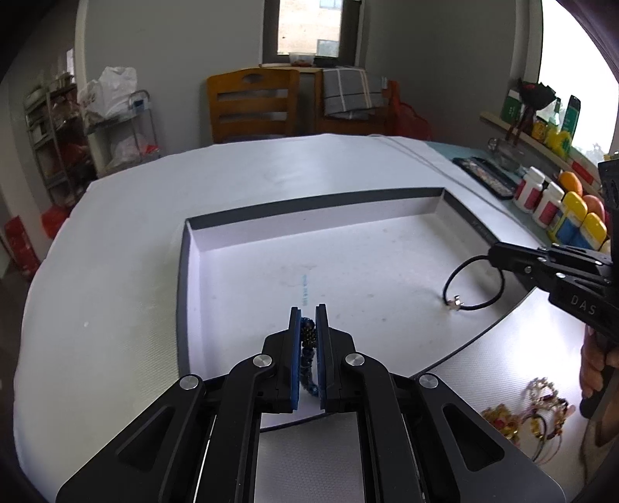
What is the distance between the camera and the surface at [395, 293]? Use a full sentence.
The surface at [395, 293] appears at a camera distance of 191 mm.

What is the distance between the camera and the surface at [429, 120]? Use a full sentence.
The surface at [429, 120] appears at a camera distance of 939 mm.

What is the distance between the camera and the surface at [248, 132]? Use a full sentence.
The surface at [248, 132] appears at a camera distance of 974 mm.

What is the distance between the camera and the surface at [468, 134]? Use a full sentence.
The surface at [468, 134] appears at a camera distance of 802 mm.

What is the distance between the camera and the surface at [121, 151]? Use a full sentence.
The surface at [121, 151] appears at a camera distance of 687 mm.

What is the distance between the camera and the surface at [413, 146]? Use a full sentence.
The surface at [413, 146] appears at a camera distance of 475 mm.

